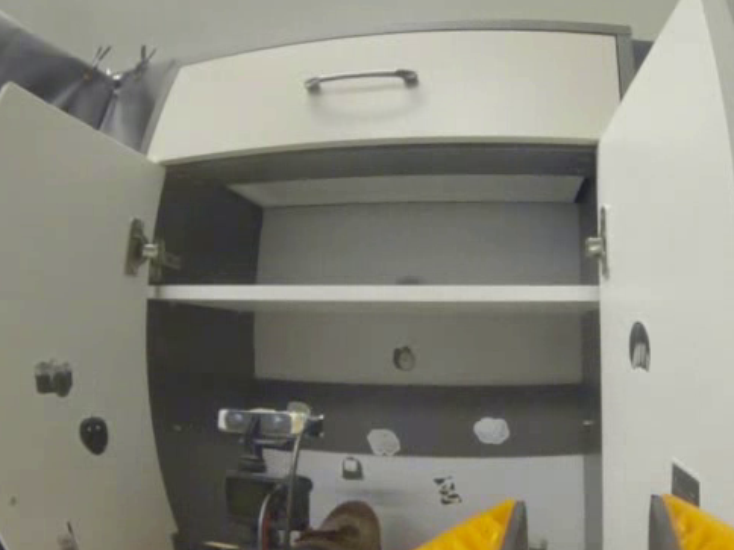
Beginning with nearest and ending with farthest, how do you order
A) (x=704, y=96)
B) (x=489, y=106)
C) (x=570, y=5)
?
(x=704, y=96) → (x=489, y=106) → (x=570, y=5)

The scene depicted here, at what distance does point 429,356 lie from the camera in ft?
2.164

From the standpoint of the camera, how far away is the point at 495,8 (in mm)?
1823

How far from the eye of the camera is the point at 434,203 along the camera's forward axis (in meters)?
0.689

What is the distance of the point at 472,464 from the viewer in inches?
24.33

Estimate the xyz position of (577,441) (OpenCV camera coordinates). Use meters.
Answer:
(0.268, 0.259, 0.582)

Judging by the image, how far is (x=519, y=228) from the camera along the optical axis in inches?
25.70

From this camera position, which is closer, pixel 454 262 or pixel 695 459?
pixel 695 459

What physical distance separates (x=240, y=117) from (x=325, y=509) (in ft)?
1.948

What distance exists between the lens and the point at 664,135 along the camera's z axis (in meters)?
0.214

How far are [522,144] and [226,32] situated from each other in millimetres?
2189

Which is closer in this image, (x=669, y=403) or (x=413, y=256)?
(x=669, y=403)

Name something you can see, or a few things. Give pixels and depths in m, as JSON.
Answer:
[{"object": "handle", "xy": [364, 81], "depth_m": 0.463}]

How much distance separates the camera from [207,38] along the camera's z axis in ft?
6.858

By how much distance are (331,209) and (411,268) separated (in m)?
0.160

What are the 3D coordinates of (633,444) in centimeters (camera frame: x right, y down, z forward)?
(16.2, 12.7, 26.3)

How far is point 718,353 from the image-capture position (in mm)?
150

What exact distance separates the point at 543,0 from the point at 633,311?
2046 mm
